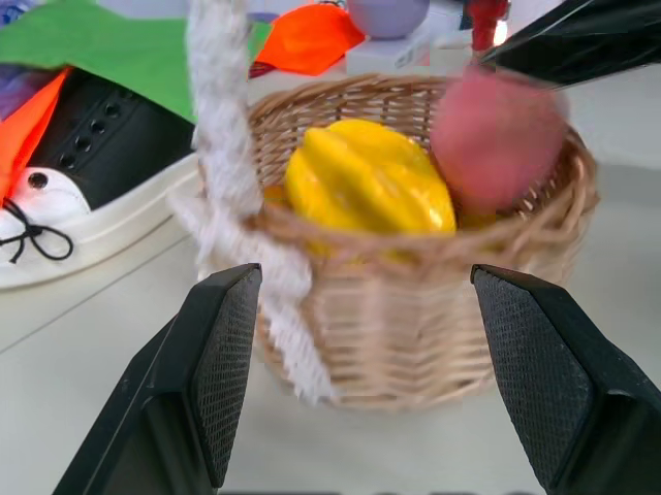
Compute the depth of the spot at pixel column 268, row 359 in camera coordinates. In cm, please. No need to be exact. 20 centimeters
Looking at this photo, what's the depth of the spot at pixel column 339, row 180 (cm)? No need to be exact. 20 centimeters
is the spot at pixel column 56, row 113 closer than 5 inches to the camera no
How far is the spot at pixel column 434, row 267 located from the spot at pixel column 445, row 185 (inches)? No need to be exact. 3 inches
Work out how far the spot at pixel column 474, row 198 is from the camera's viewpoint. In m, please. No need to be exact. 0.20 meters
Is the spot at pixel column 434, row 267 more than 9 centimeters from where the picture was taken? yes
